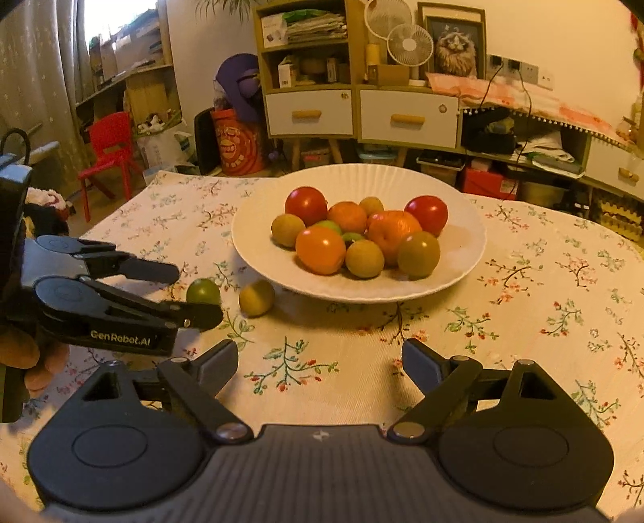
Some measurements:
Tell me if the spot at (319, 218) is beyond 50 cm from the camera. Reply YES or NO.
NO.
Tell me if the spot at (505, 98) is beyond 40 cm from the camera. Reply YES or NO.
YES.
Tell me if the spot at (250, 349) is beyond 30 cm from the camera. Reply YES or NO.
NO.
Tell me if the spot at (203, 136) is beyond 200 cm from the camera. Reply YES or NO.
NO.
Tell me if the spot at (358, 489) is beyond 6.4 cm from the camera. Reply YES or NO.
NO.
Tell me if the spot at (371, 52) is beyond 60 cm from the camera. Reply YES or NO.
YES.
